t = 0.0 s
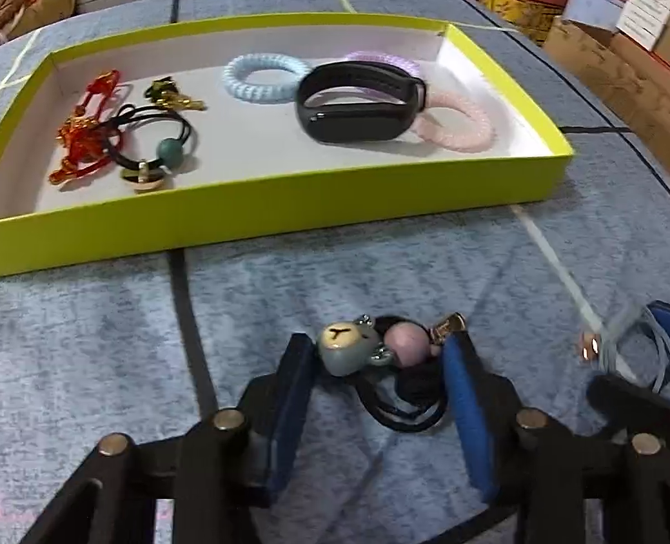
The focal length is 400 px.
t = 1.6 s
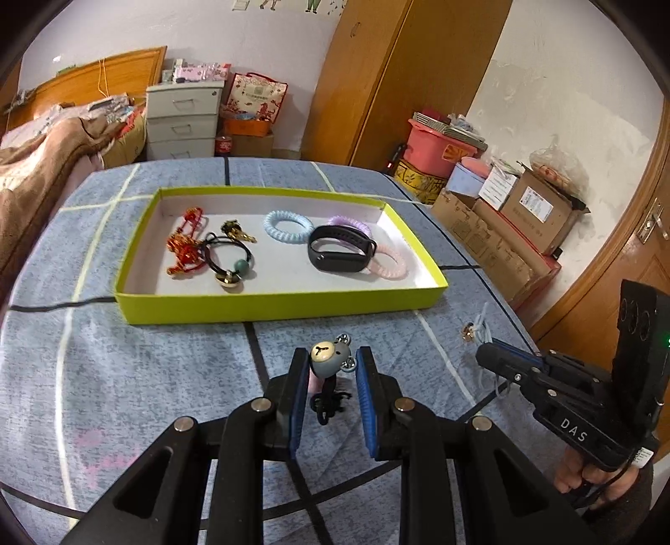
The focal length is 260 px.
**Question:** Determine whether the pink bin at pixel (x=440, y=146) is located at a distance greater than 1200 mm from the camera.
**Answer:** No

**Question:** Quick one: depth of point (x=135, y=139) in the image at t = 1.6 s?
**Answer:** 776 mm

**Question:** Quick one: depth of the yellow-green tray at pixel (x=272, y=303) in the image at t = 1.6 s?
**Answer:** 170 mm

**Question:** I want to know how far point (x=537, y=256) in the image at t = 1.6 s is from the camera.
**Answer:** 650 mm

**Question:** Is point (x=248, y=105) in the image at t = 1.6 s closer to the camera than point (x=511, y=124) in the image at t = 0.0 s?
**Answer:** No

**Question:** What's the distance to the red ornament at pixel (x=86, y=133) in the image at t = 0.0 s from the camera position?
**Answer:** 158 mm

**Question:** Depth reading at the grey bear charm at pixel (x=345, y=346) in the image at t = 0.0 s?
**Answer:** 119 mm

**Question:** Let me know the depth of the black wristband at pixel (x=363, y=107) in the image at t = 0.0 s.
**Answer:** 168 mm

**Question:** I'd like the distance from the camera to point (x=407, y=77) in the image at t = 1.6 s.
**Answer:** 792 mm

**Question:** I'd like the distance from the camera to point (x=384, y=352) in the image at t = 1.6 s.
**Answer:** 198 mm

